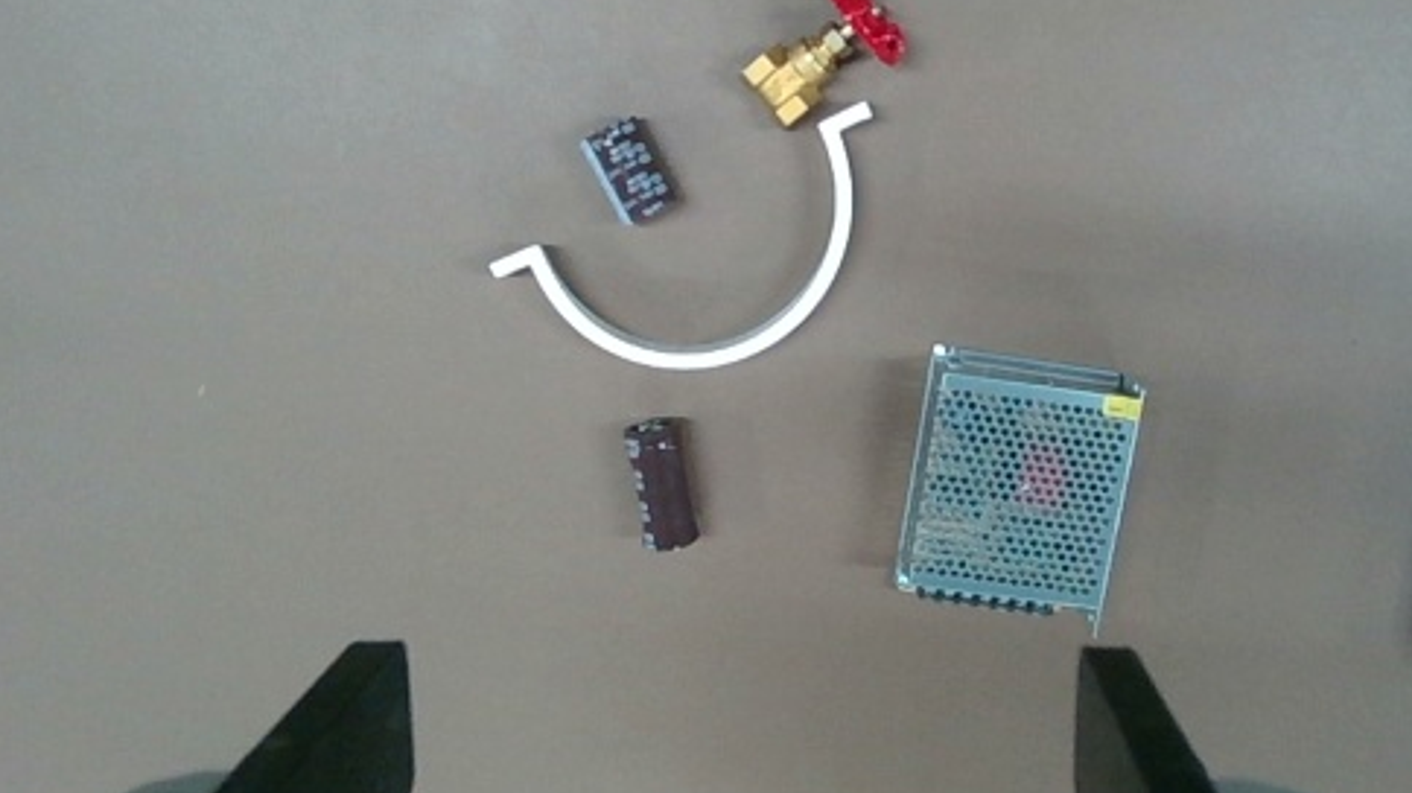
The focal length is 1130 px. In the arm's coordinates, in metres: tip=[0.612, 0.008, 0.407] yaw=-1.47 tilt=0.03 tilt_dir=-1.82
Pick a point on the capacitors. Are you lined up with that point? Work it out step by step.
Capacitors: at (654, 482)
Going straight down, the gripper lands at: (769, 329)
Offset right in the picture ≈ -0.059 m
Offset up in the picture ≈ -0.075 m
Picture right, in the arm's axes = (cos(yaw), sin(yaw)) = (cos(-1.47), sin(-1.47)) = (0.101, -0.995)
Picture up, in the arm's axes = (-sin(yaw), cos(yaw)) = (0.995, 0.101)
Move = offset right * picture right + offset up * picture up = -0.059 * (0.101, -0.995) + (-0.075) * (0.995, 0.101) = (-0.081, 0.051) m
Target = tip + move = (0.612, 0.008) + (-0.081, 0.051) = (0.531, 0.059) m
Distance to move = sqrt((-0.081)^2 + 0.051^2) = 0.096 m
Lined up (within 0.02 m)? 0.096 >= 0.02, so no
